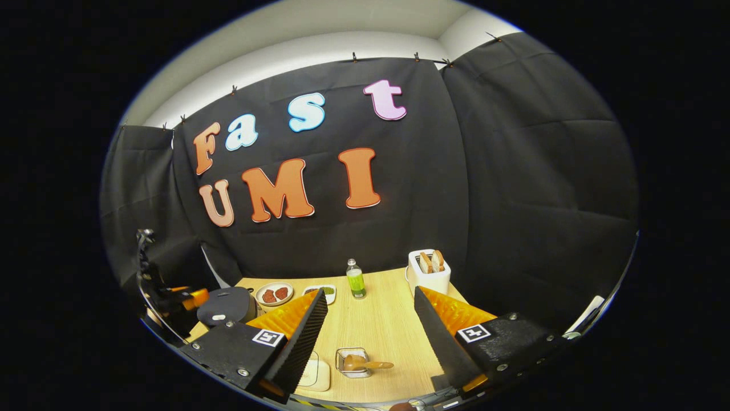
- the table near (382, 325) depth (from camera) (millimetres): 492
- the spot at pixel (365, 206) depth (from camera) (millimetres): 852
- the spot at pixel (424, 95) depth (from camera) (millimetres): 727
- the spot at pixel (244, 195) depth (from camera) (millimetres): 812
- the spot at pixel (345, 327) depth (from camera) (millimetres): 504
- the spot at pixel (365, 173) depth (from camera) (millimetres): 817
